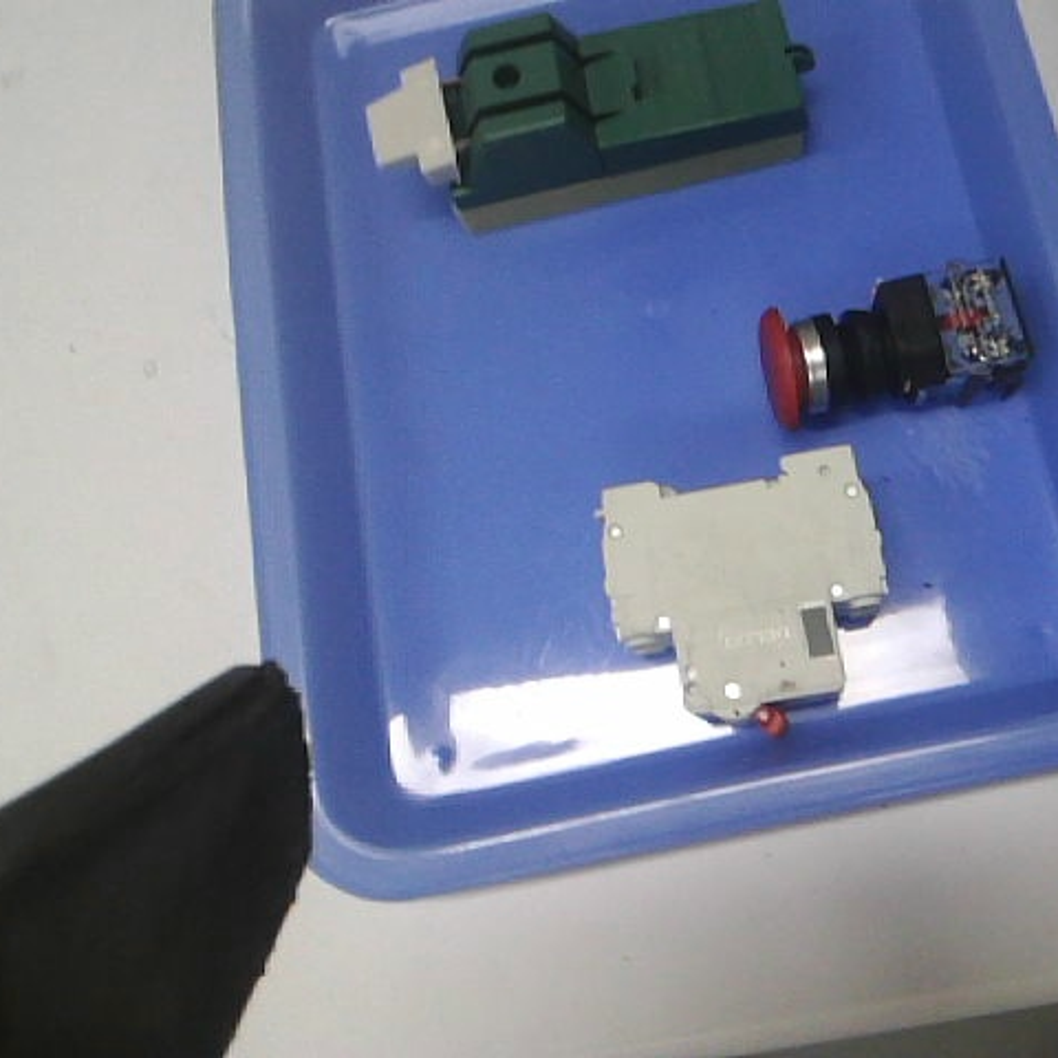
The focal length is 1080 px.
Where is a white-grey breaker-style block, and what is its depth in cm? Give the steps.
Pixel: (746, 578)
Endpoints: (610, 617), (885, 566)
Apparent span = √((885 − 610)² + (617 − 566)²) = 280 px
Real span ≈ 7.7 cm
Distance = focal length × real span ÷ apparent span = 1080 × 7.7 ÷ 280 = 29.7 cm
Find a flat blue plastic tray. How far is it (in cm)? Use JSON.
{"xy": [338, 552], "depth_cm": 33.7}
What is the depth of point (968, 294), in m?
0.320
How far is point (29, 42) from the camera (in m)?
0.423
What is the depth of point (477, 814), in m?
0.312
